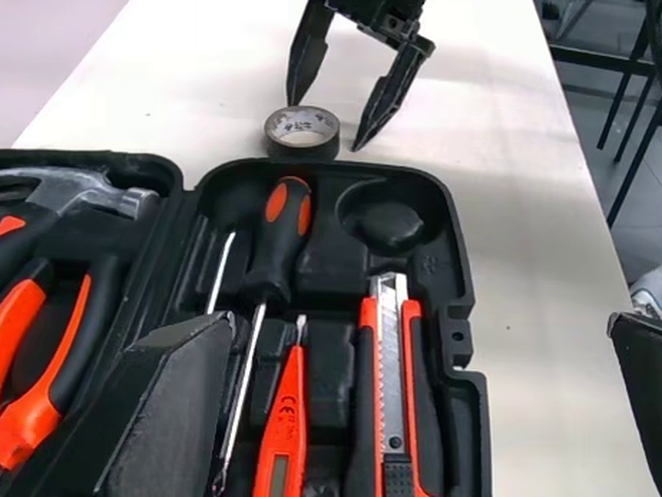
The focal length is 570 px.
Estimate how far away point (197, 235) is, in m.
0.279
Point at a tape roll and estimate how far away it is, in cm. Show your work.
Pixel: (300, 131)
Endpoints: (265, 133), (338, 133)
Span in pixels = 338 - 265 = 73 px
Actual span ≈ 4.6 cm
Depth = focal length × actual span / span in pixels = 570 × 4.6 / 73 = 35.9 cm
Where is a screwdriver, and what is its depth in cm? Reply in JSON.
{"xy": [284, 227], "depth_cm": 28.8}
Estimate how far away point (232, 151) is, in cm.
35.0
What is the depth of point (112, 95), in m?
0.390
